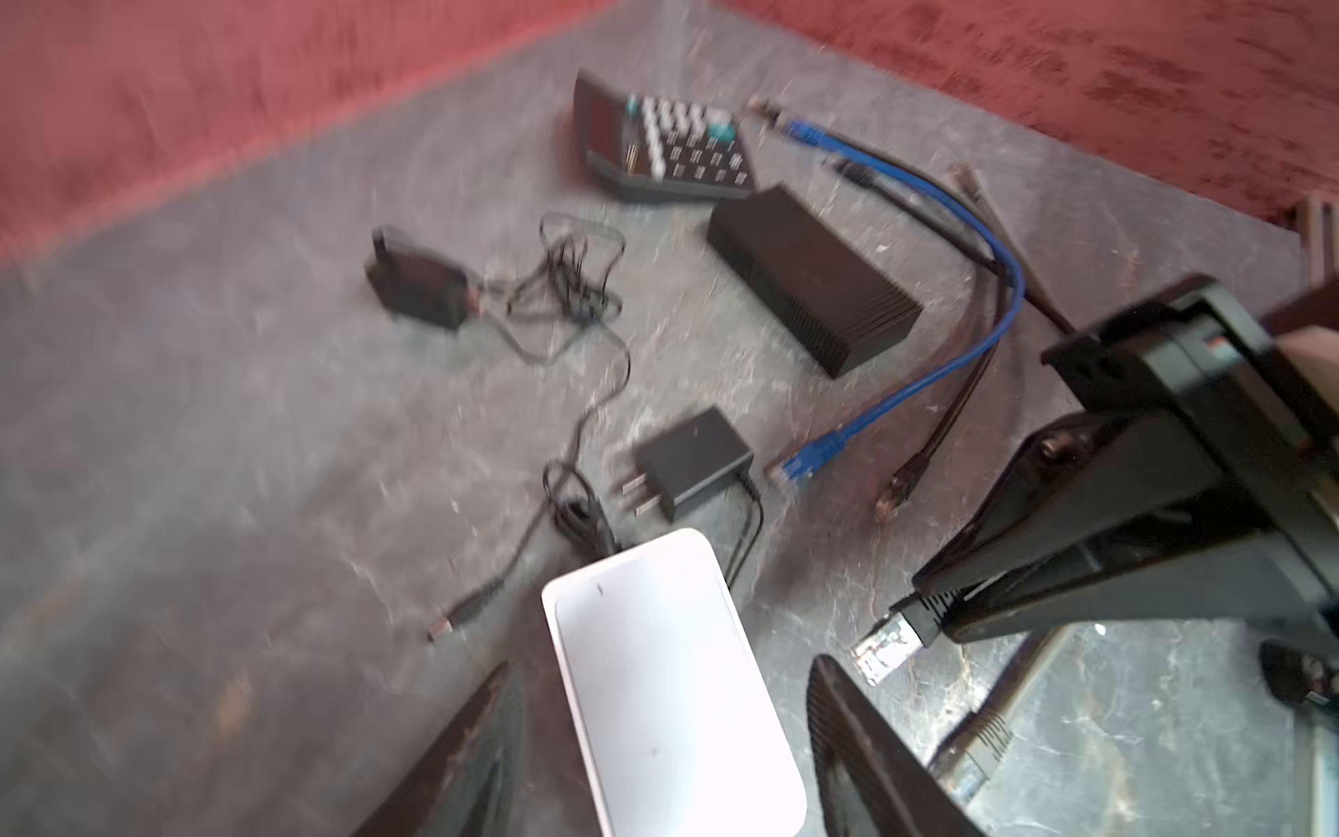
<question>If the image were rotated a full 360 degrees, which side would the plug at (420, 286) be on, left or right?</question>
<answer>left</answer>
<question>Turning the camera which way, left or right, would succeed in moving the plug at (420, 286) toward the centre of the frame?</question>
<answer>left</answer>
